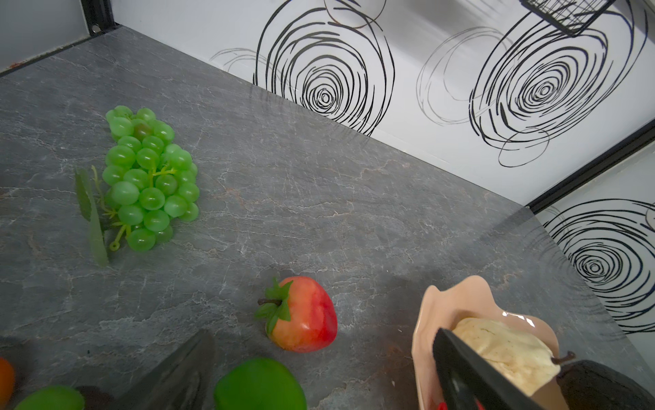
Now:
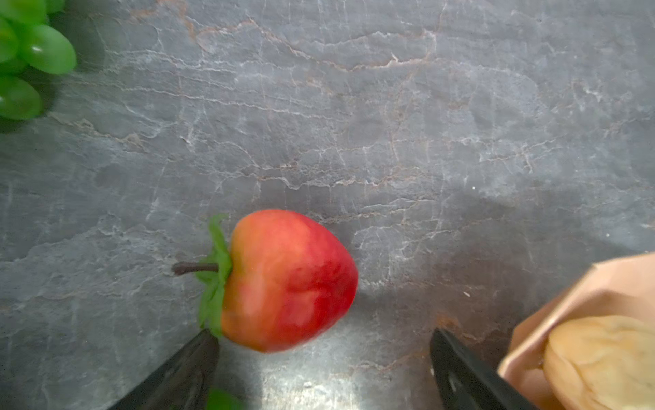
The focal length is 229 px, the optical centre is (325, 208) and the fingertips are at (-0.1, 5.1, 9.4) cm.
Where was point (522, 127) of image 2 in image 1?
[402, 241]
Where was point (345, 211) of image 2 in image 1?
[325, 285]
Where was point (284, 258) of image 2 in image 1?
[310, 294]
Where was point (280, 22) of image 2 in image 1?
[282, 199]
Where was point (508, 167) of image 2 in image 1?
[401, 260]
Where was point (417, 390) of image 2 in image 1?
[387, 397]
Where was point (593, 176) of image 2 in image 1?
[443, 263]
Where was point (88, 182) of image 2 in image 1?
[188, 274]
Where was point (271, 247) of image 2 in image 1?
[303, 289]
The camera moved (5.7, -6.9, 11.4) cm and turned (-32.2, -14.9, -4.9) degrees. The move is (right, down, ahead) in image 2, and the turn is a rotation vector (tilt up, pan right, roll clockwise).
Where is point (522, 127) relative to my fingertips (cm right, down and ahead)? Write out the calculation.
Match in image 1: (402, 241)
Lens distortion: small
Corrected for the turn = (402, 241) rotated by (32.2, 14.9, 4.9) degrees = (490, 112)
Disparity in x = 490 - 522 = -32 px
Pixels from centre = 490 - 325 = 165 px
Depth = (focal length * move right - pixels from centre * move ahead) / disparity = (229 * 5.7 - 165 * 11.4) / (-32) = (1305.3 - 1881) / (-32) = -575.7 / (-32) = 18.0 cm
Right of the camera: about 15.5 cm
Down from the camera: about -6.0 cm
From the fingertips = (right, down, depth) - fingertips = (15.5, -6.0, 18.0) - (-0.1, 5.1, 9.4) = (15.6, -11.1, 8.6) cm
Between the fingers? no
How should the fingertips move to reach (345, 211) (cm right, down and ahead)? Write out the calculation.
Match in image 1: (325, 285)
Lens distortion: small, but non-square pixels can throw off triangulation
Estimated depth: about 14.8 cm
Right of the camera = (x - centre x) * depth / focal length = (345 - 325) * 14.8 / 229 = 1.3 cm
Down from the camera = (y - centre y) * depth / focal length = (211 - 208) * 14.8 / 229 = 0.2 cm
From the fingertips = (right, down, depth) - fingertips = (1.3, 0.2, 14.8) - (-0.1, 5.1, 9.4) = (1.4, -4.9, 5.4) cm
Between the fingers? no
